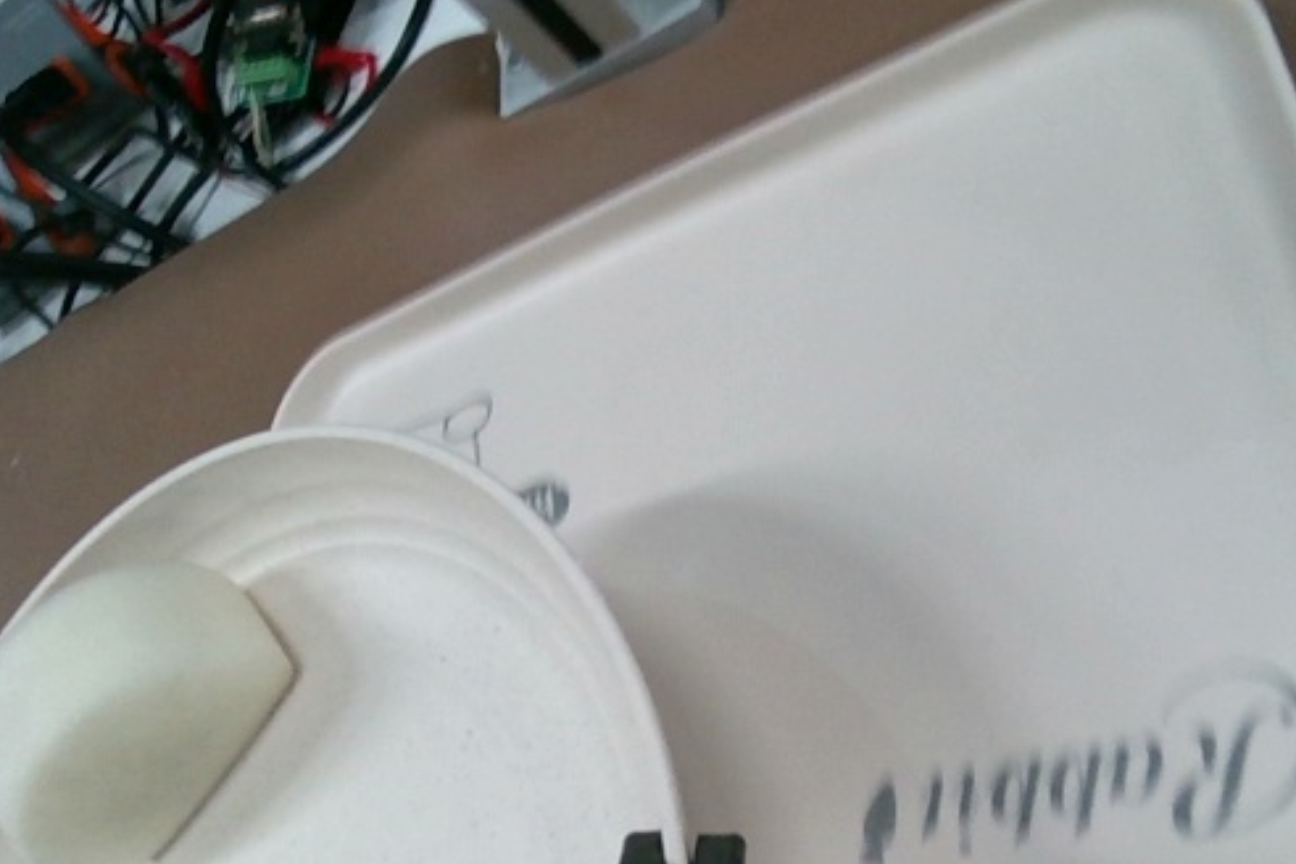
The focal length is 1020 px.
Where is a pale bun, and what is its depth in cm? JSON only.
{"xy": [127, 715], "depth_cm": 19.5}
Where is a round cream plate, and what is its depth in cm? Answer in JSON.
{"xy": [430, 754], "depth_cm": 20.0}
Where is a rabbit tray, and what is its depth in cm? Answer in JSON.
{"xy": [1036, 491], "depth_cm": 21.0}
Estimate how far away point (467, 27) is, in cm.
38.7
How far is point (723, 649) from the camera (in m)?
0.237
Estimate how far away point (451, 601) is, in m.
0.206
